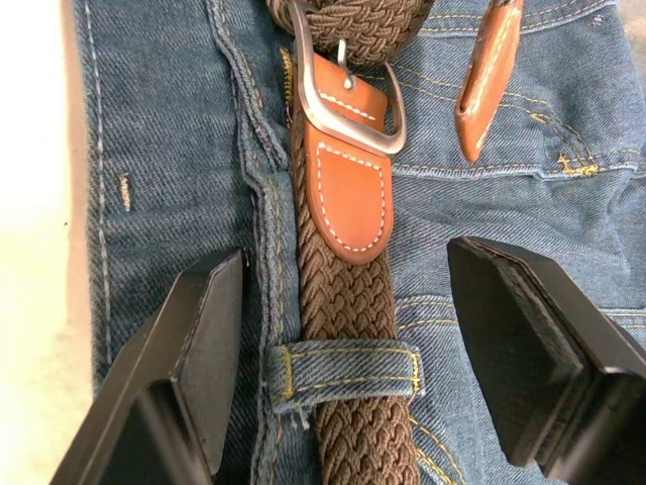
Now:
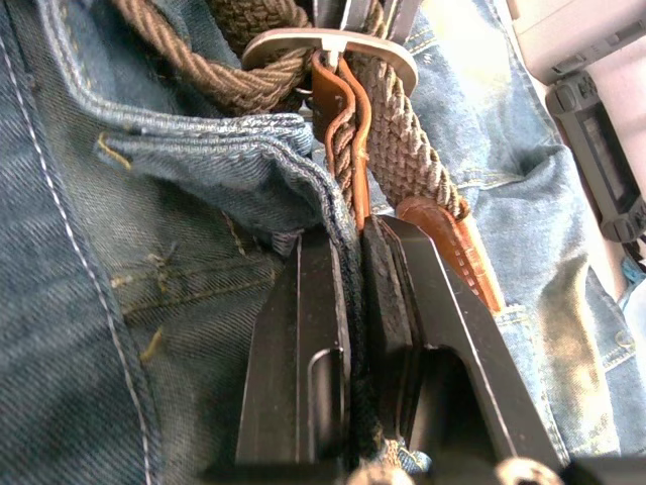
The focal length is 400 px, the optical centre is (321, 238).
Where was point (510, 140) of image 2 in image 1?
out of view
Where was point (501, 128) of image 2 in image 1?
out of view
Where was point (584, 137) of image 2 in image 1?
out of view
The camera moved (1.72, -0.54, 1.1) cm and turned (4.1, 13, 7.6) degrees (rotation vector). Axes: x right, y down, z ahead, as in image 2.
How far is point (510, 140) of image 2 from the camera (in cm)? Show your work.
Same point in image 1: out of view, so can't triangulate
Estimated depth: about 30.7 cm
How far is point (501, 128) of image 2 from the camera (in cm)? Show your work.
Same point in image 1: out of view, so can't triangulate
Estimated depth: about 30.5 cm
